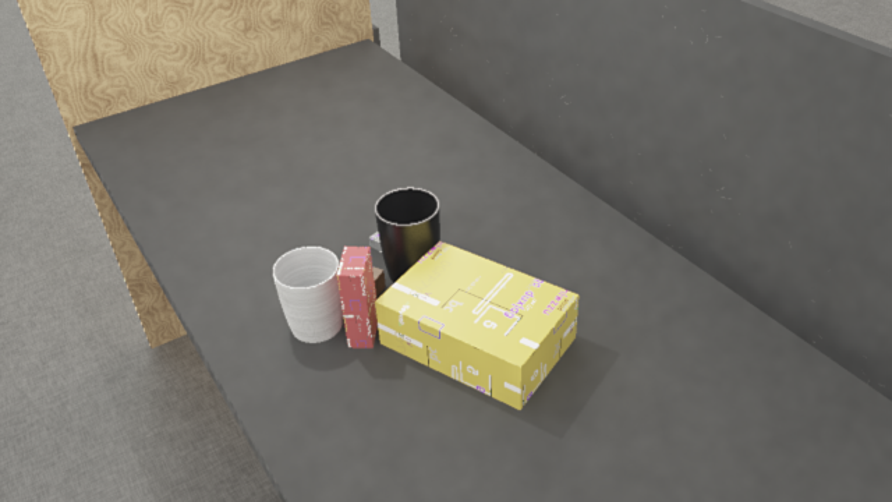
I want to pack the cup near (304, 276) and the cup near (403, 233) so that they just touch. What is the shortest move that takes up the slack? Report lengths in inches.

3.1 in

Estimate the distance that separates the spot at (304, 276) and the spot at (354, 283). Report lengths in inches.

5.1 in

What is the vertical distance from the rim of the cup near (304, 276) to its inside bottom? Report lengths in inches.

3.8 in

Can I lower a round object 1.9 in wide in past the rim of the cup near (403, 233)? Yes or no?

Yes

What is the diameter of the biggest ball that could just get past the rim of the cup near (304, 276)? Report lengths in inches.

3.2 in

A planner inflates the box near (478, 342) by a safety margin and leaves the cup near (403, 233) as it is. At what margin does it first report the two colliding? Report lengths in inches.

0.3 in

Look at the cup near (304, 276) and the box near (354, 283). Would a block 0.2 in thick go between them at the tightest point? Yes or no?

Yes

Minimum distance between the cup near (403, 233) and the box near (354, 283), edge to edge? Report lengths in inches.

2.4 in

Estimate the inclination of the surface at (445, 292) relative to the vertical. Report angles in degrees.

90 degrees

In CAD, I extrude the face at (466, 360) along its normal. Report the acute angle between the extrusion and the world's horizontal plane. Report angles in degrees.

0 degrees

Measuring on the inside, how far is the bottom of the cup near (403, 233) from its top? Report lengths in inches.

4.3 in

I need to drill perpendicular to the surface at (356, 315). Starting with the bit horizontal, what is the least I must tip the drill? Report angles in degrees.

0 degrees

